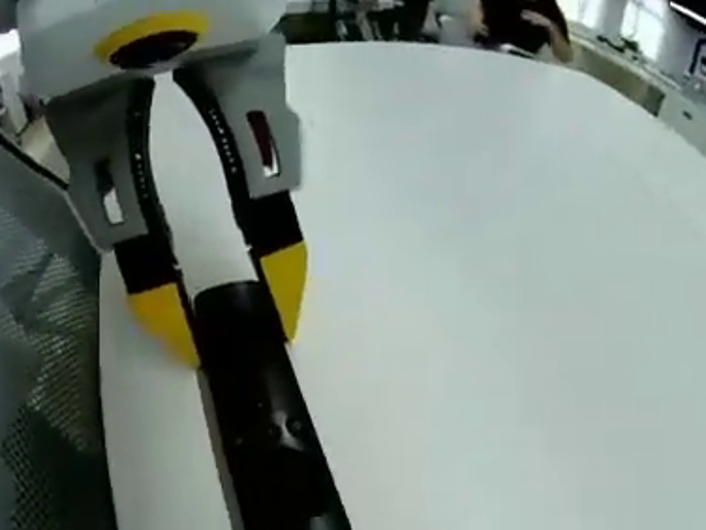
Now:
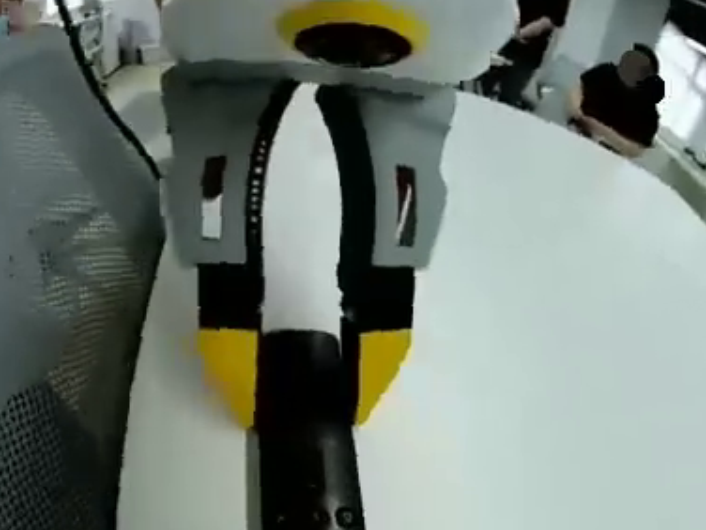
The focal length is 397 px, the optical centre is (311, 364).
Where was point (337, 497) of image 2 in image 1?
[284, 411]
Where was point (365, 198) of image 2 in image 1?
[230, 149]
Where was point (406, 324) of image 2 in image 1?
[297, 237]
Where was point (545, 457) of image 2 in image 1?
[488, 328]
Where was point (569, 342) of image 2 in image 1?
[491, 225]
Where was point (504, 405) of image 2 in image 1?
[432, 291]
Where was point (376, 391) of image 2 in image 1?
[294, 305]
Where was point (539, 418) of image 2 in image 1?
[473, 295]
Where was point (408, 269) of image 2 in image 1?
[284, 193]
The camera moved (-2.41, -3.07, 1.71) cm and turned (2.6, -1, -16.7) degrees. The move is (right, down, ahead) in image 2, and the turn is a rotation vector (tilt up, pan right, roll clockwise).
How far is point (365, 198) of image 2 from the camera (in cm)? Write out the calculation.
Same point in image 1: (230, 149)
Lens distortion: too large to triangulate
Estimated depth ≈ 13.1 cm
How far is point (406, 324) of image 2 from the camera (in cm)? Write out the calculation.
Same point in image 1: (297, 237)
Lens distortion: small
With the camera's turn undone = (297, 237) rotated by (-2.6, 1, 16.7) degrees = (338, 259)
Parallax in x = 338 − 406 = -68 px
Pixels from centre = 338 − 311 = 27 px
Depth = (focal length × move right − pixels from centre × move ahead) / parallax = (397 × (-2.41) − 27 × 1.71) / (-68) = (-956.77 − 46.17) / (-68) = -1002.94 / (-68) = 14.7 cm
